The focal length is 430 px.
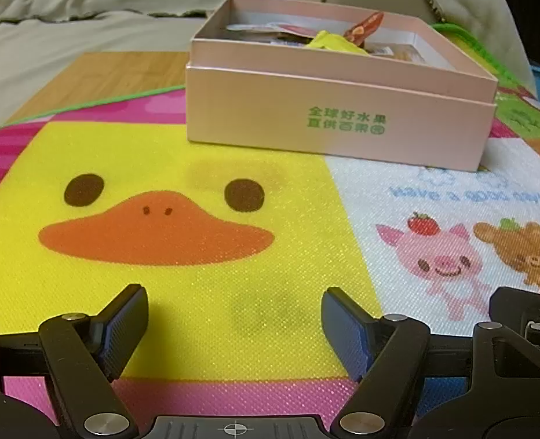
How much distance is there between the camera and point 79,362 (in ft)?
0.25

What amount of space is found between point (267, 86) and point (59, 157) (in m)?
0.13

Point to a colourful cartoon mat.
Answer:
[175, 171]

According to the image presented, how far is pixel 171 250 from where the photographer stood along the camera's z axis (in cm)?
18.0

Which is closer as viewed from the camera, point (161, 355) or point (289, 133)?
point (161, 355)

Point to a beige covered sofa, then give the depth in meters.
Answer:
(1, 3), 0.783 meters

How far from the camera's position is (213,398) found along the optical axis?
12.8cm

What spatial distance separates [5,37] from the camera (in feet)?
2.32

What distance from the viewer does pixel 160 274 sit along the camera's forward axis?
169 mm

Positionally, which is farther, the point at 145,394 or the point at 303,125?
the point at 303,125

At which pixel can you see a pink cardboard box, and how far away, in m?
(340, 116), 0.239 m

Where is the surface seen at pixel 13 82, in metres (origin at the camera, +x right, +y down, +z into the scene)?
(-0.374, -0.190, 0.503)

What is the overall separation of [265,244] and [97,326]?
0.10m

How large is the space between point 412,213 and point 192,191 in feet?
0.39

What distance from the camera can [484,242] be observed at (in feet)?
0.68

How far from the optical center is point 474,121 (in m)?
0.24

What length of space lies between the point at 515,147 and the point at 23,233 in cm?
34.4

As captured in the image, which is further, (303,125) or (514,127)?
(514,127)

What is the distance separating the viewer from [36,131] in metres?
0.25

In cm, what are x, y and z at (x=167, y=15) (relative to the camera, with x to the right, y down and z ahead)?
(-23.3, -46.0, 85.1)
